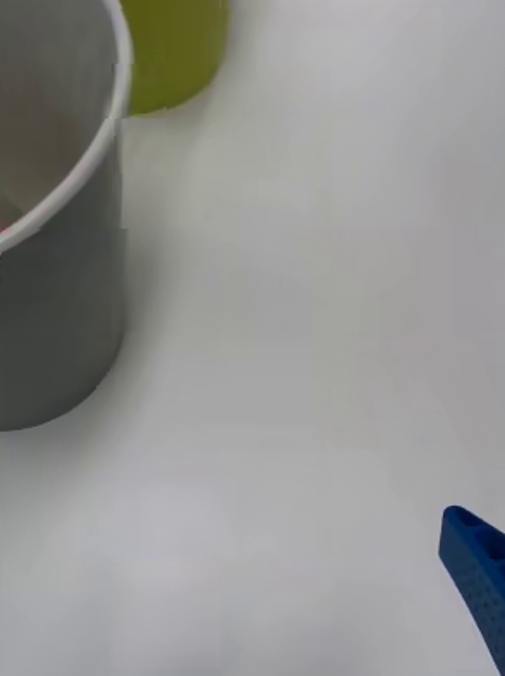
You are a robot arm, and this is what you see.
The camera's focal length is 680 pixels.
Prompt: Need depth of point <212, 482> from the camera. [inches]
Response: Approximately 16.5 inches.

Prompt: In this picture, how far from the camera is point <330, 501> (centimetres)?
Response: Approximately 42.2 centimetres.

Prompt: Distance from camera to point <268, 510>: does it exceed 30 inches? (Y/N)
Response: N.

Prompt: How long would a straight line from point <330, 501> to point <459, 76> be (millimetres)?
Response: Approximately 370 millimetres.

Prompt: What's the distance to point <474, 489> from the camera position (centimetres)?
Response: Approximately 43.3 centimetres.

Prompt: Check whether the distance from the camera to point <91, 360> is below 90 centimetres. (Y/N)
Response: Y.

